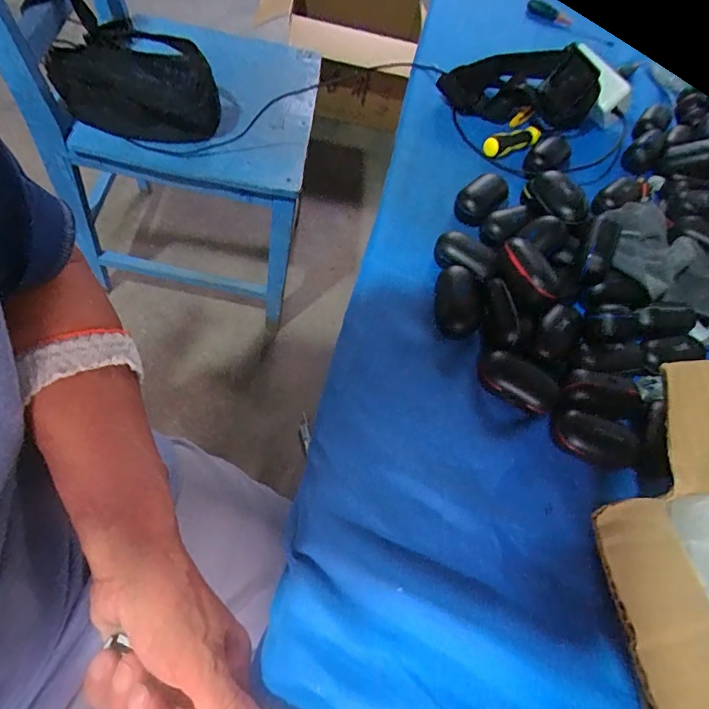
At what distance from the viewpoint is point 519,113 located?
56.6 cm

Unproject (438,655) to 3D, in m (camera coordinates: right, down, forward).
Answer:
(0.053, 0.189, 0.288)

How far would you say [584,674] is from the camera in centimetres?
29.5

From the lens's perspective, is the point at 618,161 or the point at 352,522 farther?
the point at 618,161

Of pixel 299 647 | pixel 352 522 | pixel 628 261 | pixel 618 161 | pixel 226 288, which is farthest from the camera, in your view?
pixel 226 288

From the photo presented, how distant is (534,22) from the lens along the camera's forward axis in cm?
68.2

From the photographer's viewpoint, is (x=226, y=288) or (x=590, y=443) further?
(x=226, y=288)

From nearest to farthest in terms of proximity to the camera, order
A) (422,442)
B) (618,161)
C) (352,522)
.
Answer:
(352,522)
(422,442)
(618,161)

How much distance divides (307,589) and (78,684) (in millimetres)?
175

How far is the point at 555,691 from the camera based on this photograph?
11.38 inches

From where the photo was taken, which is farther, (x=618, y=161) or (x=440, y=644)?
(x=618, y=161)

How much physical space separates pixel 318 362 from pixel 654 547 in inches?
34.31

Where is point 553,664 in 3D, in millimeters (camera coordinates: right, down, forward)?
(128, 199, 295)

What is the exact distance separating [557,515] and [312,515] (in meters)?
0.18

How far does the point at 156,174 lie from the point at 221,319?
16.55 inches

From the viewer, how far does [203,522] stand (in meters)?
0.38

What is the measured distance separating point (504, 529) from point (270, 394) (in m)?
0.75

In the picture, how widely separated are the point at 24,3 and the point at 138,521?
783mm

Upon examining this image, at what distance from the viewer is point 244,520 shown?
398 millimetres

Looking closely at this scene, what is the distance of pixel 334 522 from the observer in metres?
0.32

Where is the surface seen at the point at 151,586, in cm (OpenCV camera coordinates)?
(-10.8, 12.3, 24.3)

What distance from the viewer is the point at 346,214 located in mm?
1335

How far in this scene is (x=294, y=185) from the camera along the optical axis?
744 millimetres
